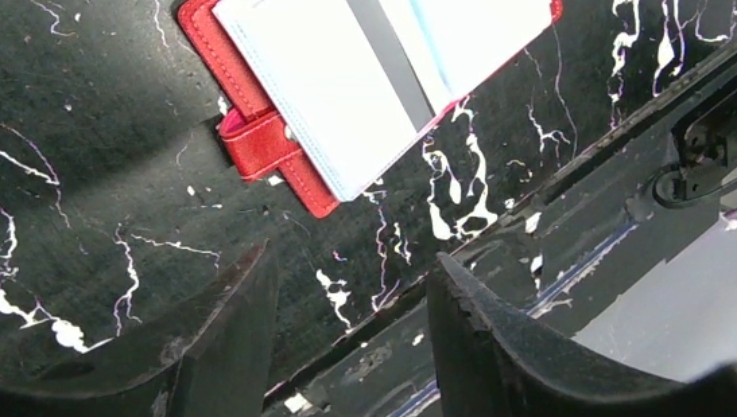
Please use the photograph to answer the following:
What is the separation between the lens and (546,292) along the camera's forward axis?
0.374 m

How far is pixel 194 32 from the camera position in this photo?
19.3 cm

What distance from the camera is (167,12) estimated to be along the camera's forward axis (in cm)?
19.2

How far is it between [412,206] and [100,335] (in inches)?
5.82

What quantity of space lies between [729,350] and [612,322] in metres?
0.239

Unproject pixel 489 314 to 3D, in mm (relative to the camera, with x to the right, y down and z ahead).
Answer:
(20, 18, 98)

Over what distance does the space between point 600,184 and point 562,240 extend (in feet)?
0.136

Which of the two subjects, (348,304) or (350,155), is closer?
(350,155)

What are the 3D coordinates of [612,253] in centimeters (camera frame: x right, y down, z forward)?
(16.4, 3.0, 39.6)

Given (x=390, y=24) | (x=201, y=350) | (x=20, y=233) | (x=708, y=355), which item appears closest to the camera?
(x=201, y=350)

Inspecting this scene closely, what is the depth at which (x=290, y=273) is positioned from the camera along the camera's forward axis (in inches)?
10.29

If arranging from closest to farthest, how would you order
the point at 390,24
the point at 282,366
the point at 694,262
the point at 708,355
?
the point at 390,24
the point at 282,366
the point at 694,262
the point at 708,355

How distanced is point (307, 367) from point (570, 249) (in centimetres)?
18.5

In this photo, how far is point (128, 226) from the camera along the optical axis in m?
0.213

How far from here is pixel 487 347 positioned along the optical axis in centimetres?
8.5

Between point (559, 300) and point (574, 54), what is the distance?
163 millimetres

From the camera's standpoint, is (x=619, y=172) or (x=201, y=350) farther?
(x=619, y=172)

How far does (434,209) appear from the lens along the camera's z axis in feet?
0.962

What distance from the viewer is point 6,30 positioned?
170 mm

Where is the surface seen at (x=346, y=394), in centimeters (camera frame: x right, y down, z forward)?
(-1.2, 9.9, 31.4)

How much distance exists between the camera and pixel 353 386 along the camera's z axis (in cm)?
31.5

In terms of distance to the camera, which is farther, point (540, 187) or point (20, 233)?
point (540, 187)

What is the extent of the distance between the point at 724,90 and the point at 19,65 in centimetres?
40.6
